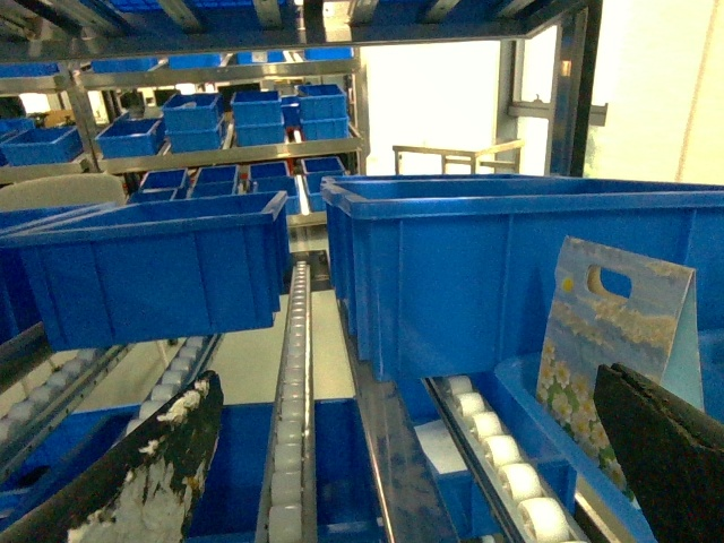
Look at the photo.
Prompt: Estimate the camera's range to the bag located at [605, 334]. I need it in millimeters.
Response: about 309 mm

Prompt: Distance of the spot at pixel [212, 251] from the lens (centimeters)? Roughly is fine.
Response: about 62 cm

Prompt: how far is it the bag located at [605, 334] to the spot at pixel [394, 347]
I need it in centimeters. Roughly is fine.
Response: about 18 cm

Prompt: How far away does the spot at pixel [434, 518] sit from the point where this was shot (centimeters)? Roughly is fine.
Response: about 27 cm

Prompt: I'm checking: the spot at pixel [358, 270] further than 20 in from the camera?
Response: no

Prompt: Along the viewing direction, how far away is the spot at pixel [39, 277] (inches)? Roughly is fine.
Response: about 23 in

